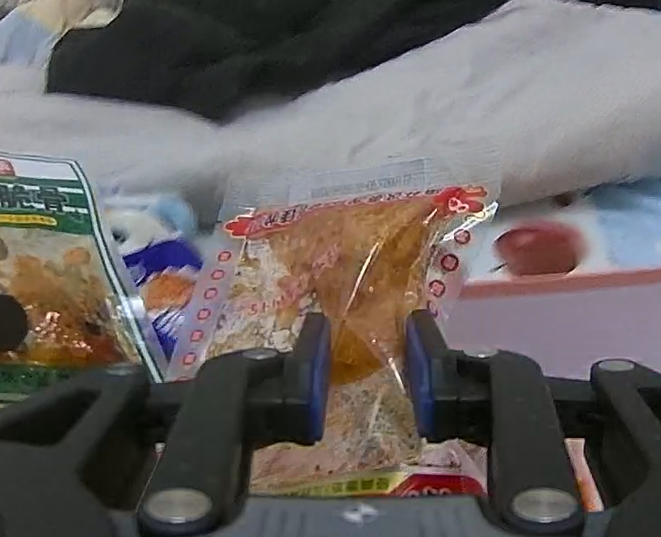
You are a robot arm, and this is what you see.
Please tell me the depth of the grey duvet at (522, 95) as seen from the camera. (Unit: centimeters) A rough figure will do. Reply in plain English.
It's about 68 cm away.
What's the depth of the spot at pixel (57, 34) in this frame? (Unit: centimeters) A rough figure will do. Reply in plain English.
Its depth is about 121 cm.
Which of the spot at pixel (145, 19) or the open pink box at (633, 281) is the shorter distance from the camera? Reply in plain English.
The open pink box at (633, 281) sits closer.
Distance of the spot at pixel (189, 97) relative to the open pink box at (633, 281)? (Unit: centimeters) A rough figure will do. Reply in plain English.
56 cm or so.
How far is the spot at pixel (258, 239) from me, looking through this camera? (Unit: centimeters) A rough figure will do. Reply in plain English.
About 17 cm from the camera.
Which is farther from the spot the photo was taken from, the spot at pixel (610, 438) or the spot at pixel (567, 197)? Reply in plain English.
The spot at pixel (567, 197) is the more distant one.
Could you figure out which of the spot at pixel (292, 290) and the spot at pixel (189, 97) is farther away? Reply in plain English.
The farther one is the spot at pixel (189, 97).
